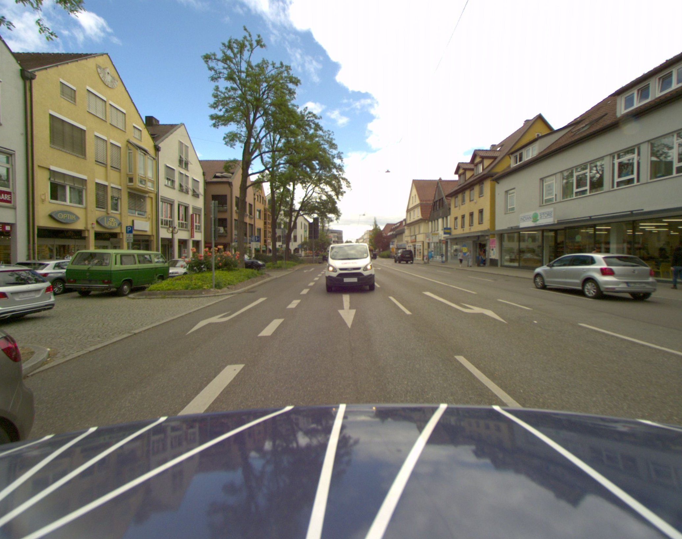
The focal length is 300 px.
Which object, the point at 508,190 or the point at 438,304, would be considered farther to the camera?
the point at 508,190

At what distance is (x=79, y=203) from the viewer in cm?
2043

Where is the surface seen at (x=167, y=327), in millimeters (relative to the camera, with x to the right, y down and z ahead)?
(-4293, 1406, 7485)

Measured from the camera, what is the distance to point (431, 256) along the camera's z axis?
46.2 metres

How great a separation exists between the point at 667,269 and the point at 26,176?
1087 inches

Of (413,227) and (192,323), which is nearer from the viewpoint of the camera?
(192,323)

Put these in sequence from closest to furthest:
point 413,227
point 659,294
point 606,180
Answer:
point 659,294 → point 606,180 → point 413,227

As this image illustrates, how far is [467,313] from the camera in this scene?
7463 mm

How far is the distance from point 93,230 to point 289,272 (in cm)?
1407

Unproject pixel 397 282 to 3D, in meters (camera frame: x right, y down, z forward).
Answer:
(2.87, 0.63, 15.08)

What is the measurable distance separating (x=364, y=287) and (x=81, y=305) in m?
10.7

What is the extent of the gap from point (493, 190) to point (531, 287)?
1853 centimetres

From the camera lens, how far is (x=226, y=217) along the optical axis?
136ft

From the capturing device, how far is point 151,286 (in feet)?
48.8

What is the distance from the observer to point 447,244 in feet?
133

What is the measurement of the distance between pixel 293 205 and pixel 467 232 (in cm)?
2020

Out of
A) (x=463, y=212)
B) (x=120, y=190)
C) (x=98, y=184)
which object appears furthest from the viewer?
(x=463, y=212)

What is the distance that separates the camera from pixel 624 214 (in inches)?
573

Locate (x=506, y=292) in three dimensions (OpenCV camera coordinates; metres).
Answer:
(6.11, 0.82, 11.01)

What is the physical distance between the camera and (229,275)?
1532 cm

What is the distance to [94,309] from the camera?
33.2ft

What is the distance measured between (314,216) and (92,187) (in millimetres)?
19530

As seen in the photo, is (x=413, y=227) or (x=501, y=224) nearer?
(x=501, y=224)
